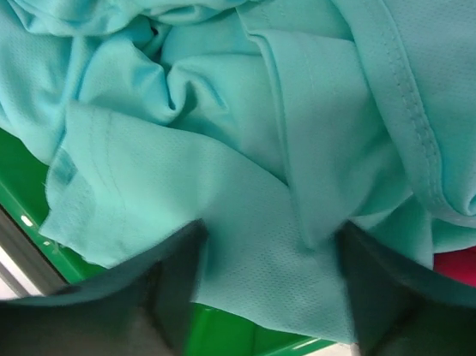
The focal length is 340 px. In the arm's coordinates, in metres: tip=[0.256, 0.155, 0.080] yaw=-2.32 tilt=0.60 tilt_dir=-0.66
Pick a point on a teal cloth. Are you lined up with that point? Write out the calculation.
Teal cloth: at (272, 109)
Spot straight below the gripper: (268, 228)
Error right in the picture: about 0.003 m
Error up in the picture: about 0.052 m
Picture right, in the arm's axes = (cos(yaw), sin(yaw)) = (cos(-2.32), sin(-2.32)) = (-0.681, -0.732)
Picture up, in the arm's axes = (-sin(yaw), cos(yaw)) = (0.732, -0.681)
Move = error right * picture right + error up * picture up = 0.003 * (-0.681, -0.732) + 0.052 * (0.732, -0.681) = (0.036, -0.038) m
Goal = tip + move = (0.256, 0.155) + (0.036, -0.038) = (0.292, 0.117) m
Length of the move = sqrt(0.036^2 + (-0.038)^2) = 0.052 m
Lined up (within 0.02 m)? 0.052 >= 0.02, so no
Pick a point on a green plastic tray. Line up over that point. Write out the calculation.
Green plastic tray: at (230, 347)
Spot straight below the gripper: (268, 228)
Error right in the picture: about -0.026 m
Error up in the picture: about -0.091 m
Picture right, in the arm's axes = (cos(yaw), sin(yaw)) = (cos(-2.32), sin(-2.32)) = (-0.681, -0.732)
Picture up, in the arm's axes = (-sin(yaw), cos(yaw)) = (0.732, -0.681)
Move = error right * picture right + error up * picture up = -0.026 * (-0.681, -0.732) + (-0.091) * (0.732, -0.681) = (-0.049, 0.081) m
Goal = tip + move = (0.256, 0.155) + (-0.049, 0.081) = (0.207, 0.236) m
Length of the move = sqrt((-0.049)^2 + 0.081^2) = 0.095 m
Lined up to begin with (within 0.02 m)? 0.095 >= 0.02, so no
